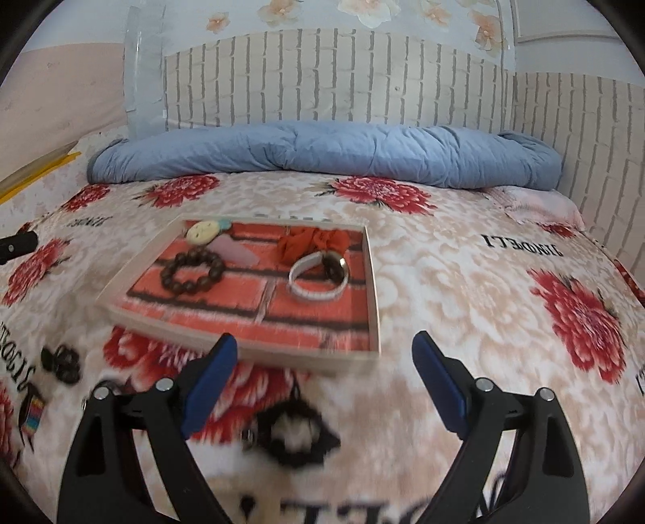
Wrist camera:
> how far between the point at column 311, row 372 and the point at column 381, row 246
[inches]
9.3 in
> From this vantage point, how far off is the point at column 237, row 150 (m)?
0.694 m
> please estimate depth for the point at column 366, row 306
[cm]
28.2 cm
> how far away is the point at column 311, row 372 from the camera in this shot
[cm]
21.4 cm
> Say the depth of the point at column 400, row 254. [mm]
361 mm
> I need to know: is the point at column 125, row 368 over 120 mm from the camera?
yes
